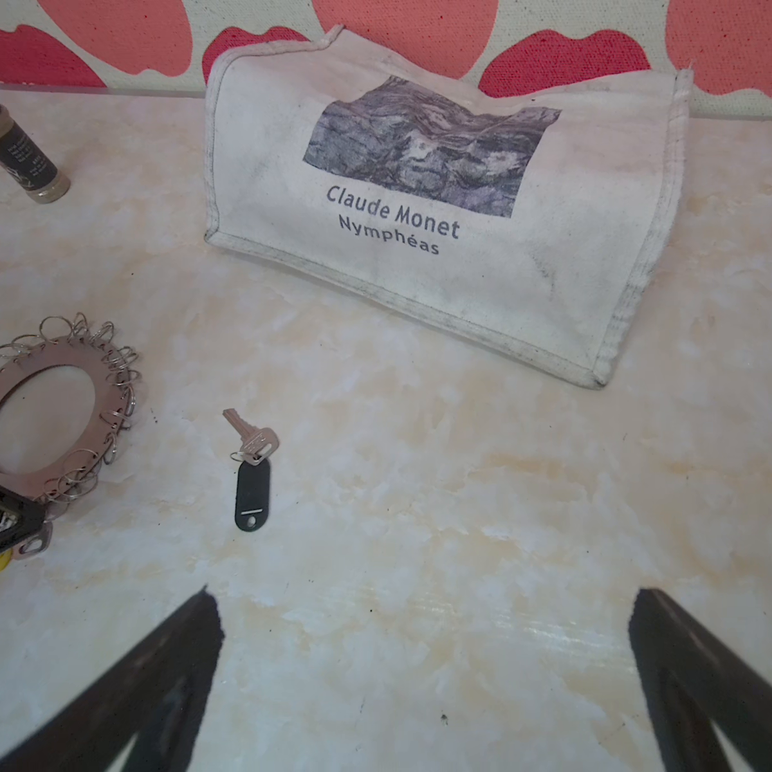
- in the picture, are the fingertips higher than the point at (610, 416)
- No.
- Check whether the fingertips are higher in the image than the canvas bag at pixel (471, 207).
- No.
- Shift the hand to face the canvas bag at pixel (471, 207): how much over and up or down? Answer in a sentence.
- For a straight-on approach to the canvas bag, shift the end effector 1.4 inches to the right and 1.9 inches up.
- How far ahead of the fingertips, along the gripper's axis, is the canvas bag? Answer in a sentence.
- Moving straight along its axis, the tool tip reaches the level of the canvas bag after 9.5 inches.
